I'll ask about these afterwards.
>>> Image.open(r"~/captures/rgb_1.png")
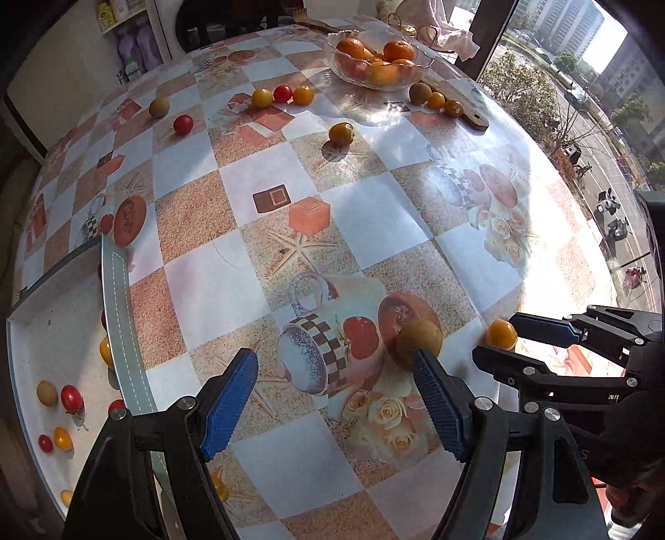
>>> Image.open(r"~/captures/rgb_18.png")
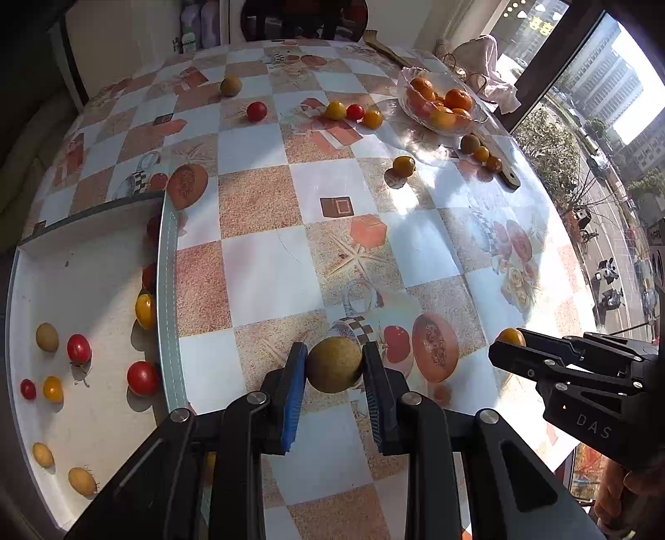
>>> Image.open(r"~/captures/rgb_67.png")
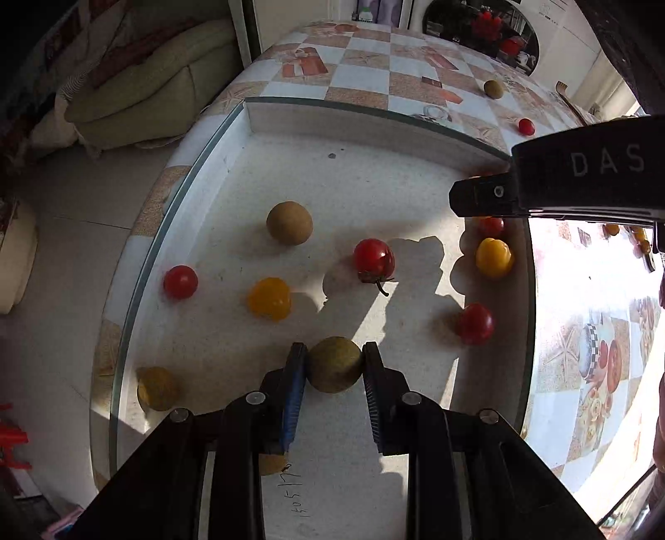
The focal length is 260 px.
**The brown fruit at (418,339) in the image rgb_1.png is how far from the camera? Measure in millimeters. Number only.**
137

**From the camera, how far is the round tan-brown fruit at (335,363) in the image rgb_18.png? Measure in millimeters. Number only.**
107

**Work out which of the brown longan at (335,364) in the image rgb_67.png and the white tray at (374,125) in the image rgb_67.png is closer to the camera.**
brown longan

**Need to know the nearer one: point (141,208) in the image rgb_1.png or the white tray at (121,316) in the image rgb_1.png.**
white tray at (121,316) in the image rgb_1.png

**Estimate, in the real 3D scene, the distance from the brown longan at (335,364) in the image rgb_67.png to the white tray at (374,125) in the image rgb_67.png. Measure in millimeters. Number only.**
159

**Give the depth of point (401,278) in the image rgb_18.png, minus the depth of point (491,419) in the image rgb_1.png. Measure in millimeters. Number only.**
132

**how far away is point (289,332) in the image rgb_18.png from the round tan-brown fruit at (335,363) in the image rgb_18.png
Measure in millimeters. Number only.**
66

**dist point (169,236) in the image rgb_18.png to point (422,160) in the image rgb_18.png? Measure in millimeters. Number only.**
249

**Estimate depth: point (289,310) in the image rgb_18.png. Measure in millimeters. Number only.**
170

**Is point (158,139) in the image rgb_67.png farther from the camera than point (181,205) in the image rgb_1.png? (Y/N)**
Y

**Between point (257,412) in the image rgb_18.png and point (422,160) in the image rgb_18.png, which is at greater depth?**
point (422,160) in the image rgb_18.png

